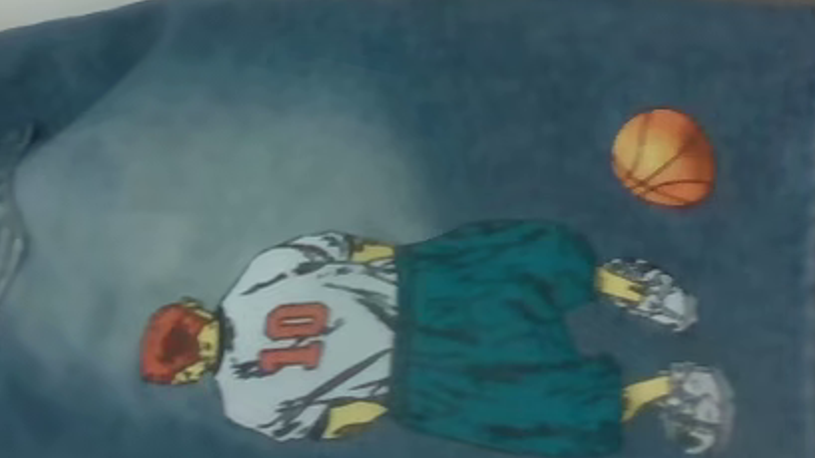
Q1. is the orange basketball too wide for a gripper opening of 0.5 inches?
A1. yes

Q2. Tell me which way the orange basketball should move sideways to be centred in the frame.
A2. left

